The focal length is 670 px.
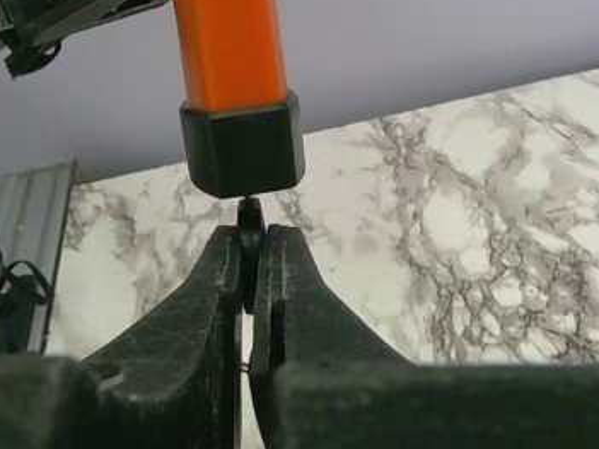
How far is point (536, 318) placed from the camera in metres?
0.493

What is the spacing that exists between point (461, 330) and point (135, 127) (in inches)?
16.82

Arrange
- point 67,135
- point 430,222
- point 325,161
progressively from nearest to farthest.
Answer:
point 430,222, point 325,161, point 67,135

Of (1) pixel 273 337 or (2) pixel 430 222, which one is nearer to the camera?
(1) pixel 273 337

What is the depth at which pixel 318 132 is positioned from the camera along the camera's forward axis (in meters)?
0.734

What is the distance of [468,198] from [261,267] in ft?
1.689

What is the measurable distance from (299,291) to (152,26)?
24.63 inches

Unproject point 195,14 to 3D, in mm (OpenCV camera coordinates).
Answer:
(-19, -38, 120)

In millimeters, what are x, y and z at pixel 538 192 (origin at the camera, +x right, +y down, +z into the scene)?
(213, -29, 601)

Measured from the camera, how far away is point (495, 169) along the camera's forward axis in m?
0.635

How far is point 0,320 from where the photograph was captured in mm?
553

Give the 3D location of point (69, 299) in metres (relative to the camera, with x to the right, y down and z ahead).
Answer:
(-0.197, 0.064, 0.580)

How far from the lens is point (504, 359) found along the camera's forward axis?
46.9cm

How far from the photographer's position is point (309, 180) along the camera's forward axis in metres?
0.666

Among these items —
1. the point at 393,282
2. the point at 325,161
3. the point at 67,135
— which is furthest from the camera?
the point at 67,135

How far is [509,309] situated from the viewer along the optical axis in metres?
0.502

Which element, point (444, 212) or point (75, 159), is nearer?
point (444, 212)

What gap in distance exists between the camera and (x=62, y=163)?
0.754m

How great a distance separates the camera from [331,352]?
81 millimetres

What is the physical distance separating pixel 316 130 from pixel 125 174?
0.219 metres

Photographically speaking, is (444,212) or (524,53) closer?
(444,212)

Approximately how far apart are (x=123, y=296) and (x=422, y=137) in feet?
1.105
